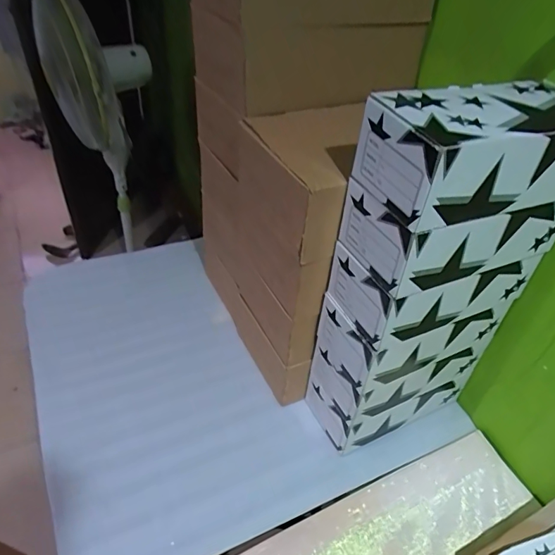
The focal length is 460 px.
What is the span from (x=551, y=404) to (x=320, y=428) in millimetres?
369

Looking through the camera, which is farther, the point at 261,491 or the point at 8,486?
the point at 8,486

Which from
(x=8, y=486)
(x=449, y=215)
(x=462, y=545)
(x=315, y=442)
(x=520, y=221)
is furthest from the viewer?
(x=8, y=486)

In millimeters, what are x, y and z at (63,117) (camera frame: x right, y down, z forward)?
(-718, -537, 1589)

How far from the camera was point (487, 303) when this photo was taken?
636mm

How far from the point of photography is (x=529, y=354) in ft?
2.294

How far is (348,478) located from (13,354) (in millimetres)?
1585

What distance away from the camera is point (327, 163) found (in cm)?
64.5

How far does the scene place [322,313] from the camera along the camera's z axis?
67.9 centimetres

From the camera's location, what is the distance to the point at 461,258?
0.518 metres

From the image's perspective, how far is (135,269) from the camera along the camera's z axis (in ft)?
3.608

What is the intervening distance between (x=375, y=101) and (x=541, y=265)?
361 mm

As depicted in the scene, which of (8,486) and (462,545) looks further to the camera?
(8,486)

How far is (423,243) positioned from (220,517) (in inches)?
19.96

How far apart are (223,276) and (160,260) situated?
0.755ft

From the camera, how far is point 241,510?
69.3 cm

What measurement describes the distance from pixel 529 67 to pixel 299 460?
26.25 inches

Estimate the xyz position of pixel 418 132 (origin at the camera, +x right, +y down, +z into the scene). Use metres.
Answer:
(0.126, -0.128, 0.403)

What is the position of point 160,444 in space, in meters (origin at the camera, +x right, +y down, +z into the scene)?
(-0.195, 0.280, 0.778)

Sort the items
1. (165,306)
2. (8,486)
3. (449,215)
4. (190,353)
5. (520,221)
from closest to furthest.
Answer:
1. (449,215)
2. (520,221)
3. (190,353)
4. (165,306)
5. (8,486)

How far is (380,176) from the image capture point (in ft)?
1.569

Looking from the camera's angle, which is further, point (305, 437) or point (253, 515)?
point (305, 437)

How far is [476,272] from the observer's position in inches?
22.00
